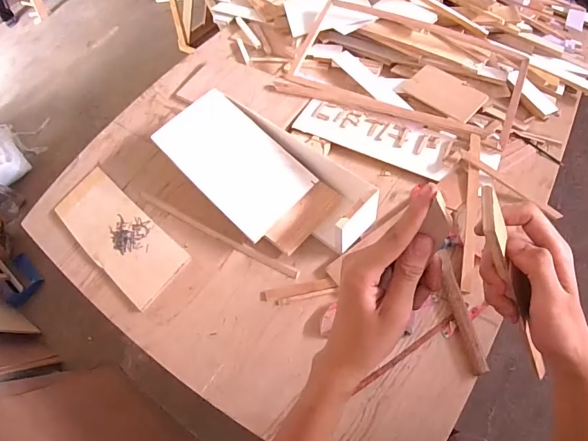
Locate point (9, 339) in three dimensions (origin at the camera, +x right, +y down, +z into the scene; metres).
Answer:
(-1.379, 0.527, 1.617)

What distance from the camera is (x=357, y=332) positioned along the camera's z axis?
1.027 ft

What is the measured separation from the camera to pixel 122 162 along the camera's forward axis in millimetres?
1094

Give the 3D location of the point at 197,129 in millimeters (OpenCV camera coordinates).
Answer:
(-234, -210, 973)

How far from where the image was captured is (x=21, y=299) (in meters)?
1.67

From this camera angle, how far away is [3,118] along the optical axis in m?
2.21

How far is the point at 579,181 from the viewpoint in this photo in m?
1.69

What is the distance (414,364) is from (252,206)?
46.3cm

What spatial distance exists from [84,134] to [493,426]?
254.1 centimetres

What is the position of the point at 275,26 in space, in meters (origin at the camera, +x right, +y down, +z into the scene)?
(-0.085, -0.635, 1.304)

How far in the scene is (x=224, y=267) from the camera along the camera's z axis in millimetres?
917

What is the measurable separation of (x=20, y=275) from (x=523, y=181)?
203.5 centimetres

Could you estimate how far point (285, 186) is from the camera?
3.040ft

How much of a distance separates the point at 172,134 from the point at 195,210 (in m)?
0.19

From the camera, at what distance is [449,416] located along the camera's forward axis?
0.70 metres

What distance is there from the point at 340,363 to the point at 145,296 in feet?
2.20

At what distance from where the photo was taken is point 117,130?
3.889 ft
